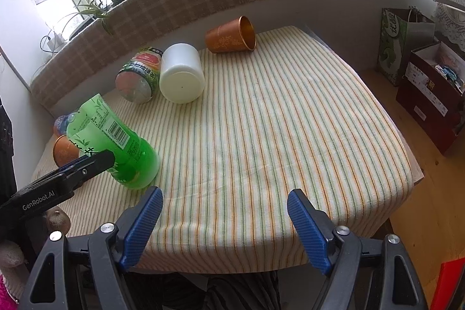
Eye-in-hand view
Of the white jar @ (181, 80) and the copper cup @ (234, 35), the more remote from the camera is the copper cup.
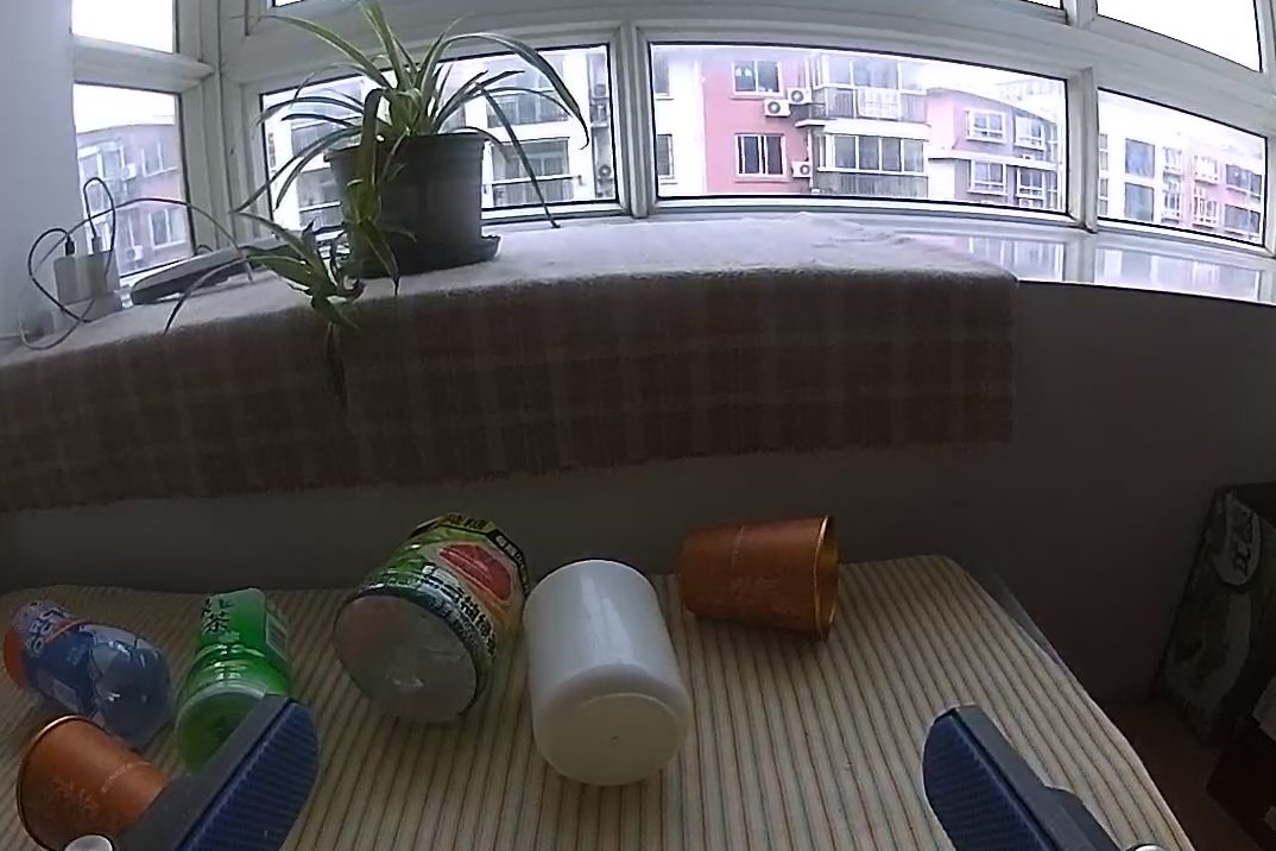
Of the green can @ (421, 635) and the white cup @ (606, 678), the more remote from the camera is the green can.
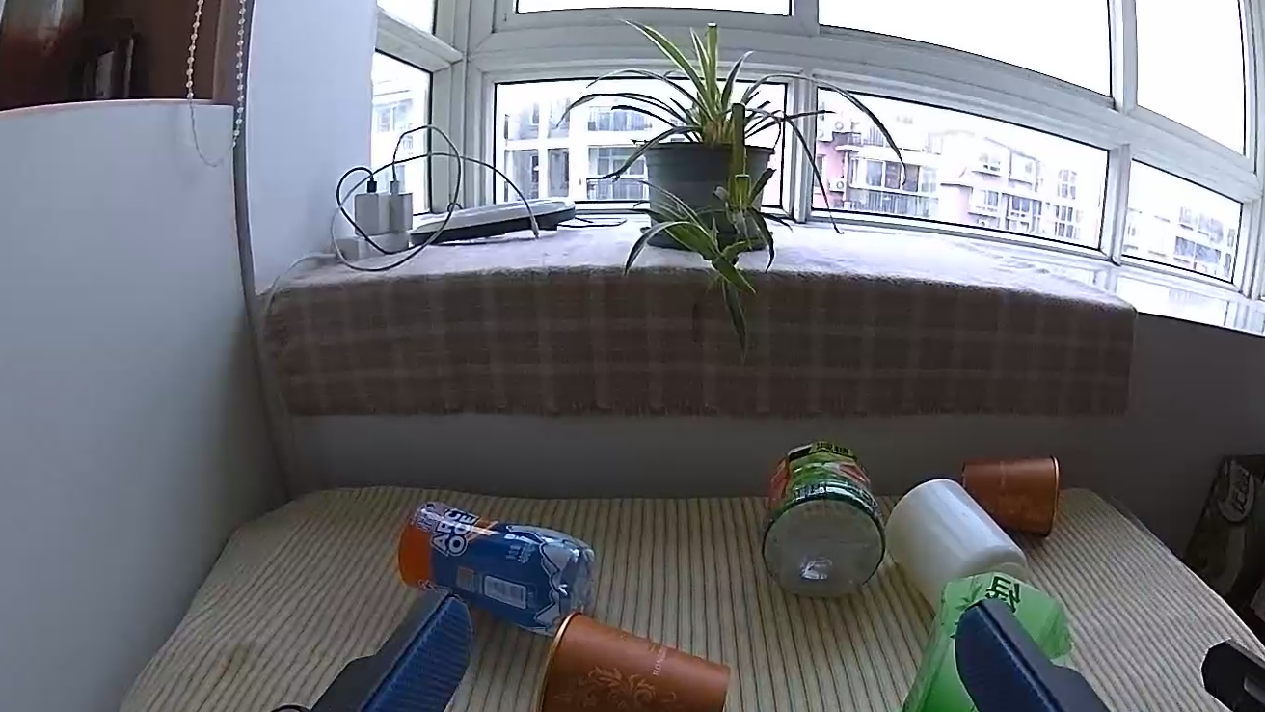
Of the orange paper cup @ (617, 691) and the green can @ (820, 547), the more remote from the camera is the green can.
